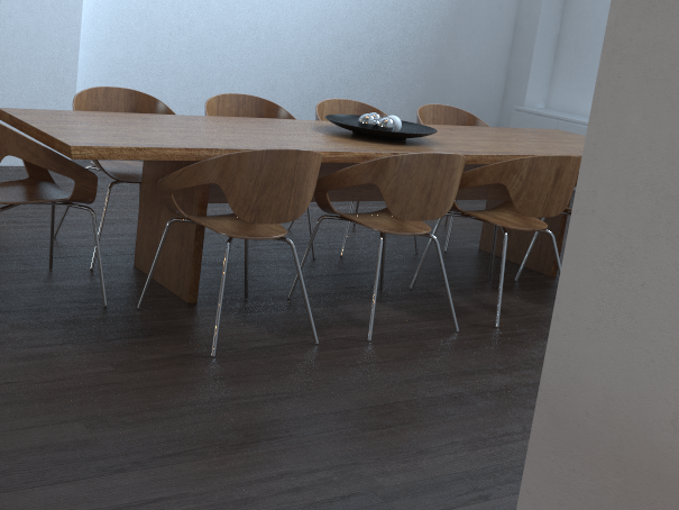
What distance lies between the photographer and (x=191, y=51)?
7.88 m

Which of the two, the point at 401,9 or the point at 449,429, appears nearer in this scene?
the point at 449,429

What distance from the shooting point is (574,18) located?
965 cm

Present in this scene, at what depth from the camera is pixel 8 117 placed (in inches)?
173

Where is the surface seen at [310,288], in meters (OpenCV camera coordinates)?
(-0.15, 0.17, 5.02)

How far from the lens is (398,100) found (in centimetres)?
926

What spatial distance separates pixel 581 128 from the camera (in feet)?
29.7

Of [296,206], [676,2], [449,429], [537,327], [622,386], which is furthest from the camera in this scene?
[537,327]

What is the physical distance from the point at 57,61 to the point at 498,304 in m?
3.85

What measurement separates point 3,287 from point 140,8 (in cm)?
377

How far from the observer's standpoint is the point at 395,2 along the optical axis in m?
8.93

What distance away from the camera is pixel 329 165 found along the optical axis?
511 cm

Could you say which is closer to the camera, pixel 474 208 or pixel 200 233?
pixel 200 233

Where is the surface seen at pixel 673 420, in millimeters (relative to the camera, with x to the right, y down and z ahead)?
(540, 267, 1683)

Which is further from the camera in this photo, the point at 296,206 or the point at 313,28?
the point at 313,28

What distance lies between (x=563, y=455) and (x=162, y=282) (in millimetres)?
3116

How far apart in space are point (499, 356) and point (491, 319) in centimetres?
53

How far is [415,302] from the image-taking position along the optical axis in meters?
5.03

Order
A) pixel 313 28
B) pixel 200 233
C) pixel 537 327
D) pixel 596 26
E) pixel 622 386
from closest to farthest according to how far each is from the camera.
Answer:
pixel 622 386
pixel 200 233
pixel 537 327
pixel 313 28
pixel 596 26

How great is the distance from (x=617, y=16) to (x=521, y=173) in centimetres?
302

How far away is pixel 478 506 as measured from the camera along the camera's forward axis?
3.05 m

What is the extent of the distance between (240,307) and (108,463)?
5.51 ft

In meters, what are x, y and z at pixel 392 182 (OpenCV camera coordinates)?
(0.22, -0.31, 4.29)
